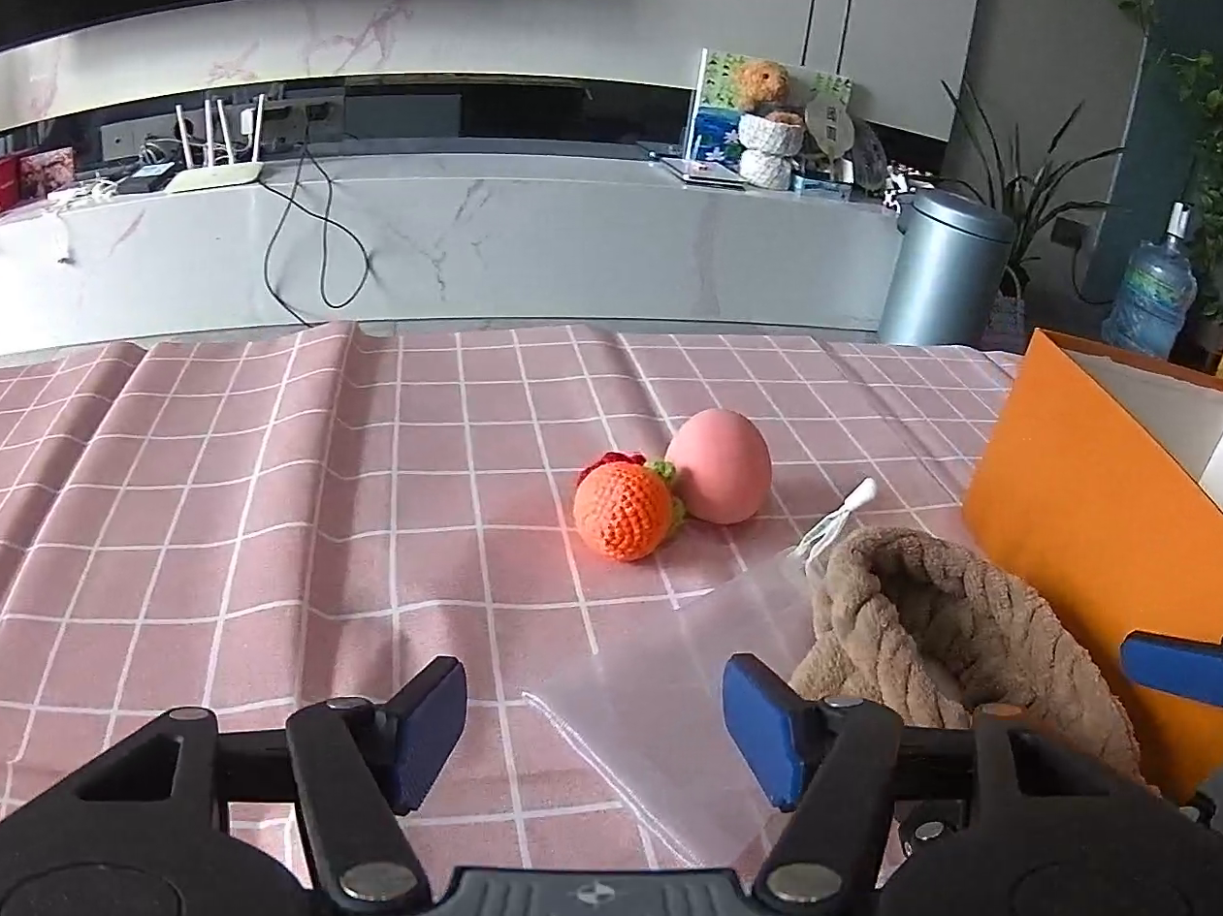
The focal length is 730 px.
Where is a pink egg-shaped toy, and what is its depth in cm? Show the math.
Location: (723, 461)
Opposite edges: (705, 410), (737, 523)
Size in pixels = √((737 − 705)² + (523 − 410)²) = 117 px
True size ≈ 5.4 cm
Depth = focal length × true size / size in pixels = 730 × 5.4 / 117 = 33.7 cm
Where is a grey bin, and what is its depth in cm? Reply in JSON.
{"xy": [954, 252], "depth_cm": 132.7}
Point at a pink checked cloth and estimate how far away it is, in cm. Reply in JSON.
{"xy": [54, 553], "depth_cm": 27.2}
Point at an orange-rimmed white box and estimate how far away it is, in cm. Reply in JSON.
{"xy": [1137, 488], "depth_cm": 23.6}
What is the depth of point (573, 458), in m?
0.38
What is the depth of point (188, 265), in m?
1.25
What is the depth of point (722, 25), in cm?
138.0
